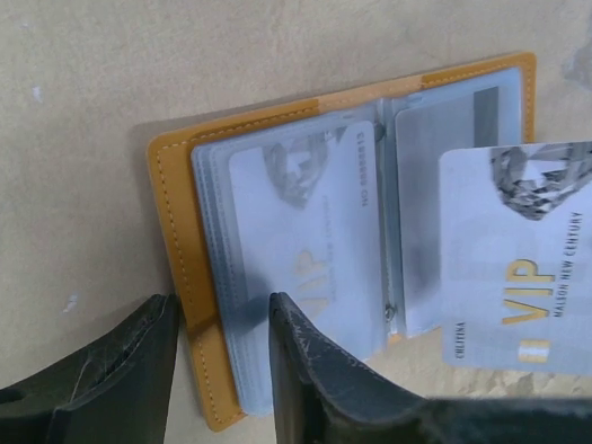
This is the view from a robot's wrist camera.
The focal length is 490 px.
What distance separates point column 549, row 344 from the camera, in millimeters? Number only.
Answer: 156
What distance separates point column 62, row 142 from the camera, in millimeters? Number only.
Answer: 122
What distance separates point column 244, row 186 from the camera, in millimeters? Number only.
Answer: 142
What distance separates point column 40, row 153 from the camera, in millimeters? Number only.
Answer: 120
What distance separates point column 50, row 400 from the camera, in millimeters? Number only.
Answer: 66
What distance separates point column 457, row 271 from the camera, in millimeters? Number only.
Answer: 147
